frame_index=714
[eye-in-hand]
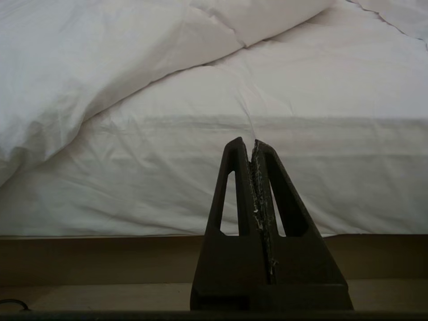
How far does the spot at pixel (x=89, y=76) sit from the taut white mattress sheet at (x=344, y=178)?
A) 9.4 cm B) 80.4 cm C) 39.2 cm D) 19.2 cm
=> C
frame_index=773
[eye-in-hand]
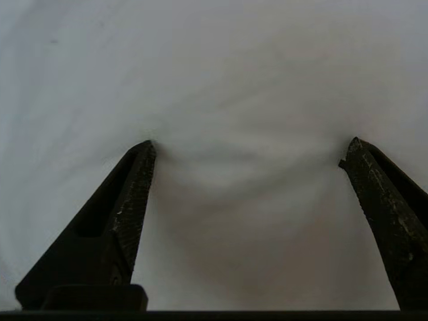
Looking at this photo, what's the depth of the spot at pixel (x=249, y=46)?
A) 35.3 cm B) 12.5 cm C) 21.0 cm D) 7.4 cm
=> B
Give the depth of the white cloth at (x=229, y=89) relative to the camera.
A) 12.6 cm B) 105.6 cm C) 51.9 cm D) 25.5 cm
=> A
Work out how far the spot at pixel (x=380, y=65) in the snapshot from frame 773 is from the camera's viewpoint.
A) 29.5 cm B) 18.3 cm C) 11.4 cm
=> C
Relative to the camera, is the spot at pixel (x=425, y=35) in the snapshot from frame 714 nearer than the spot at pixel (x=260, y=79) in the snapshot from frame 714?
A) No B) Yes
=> A
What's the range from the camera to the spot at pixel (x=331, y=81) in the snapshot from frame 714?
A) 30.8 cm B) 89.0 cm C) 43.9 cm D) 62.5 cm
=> C
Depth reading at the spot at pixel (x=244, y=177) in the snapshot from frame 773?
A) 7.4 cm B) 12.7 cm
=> B
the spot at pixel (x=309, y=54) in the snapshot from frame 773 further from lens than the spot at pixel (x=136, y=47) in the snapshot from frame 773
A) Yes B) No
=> B
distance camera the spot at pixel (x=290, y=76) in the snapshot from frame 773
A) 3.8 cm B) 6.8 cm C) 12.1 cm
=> C
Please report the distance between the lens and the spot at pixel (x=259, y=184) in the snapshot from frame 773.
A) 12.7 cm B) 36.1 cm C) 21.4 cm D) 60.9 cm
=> A
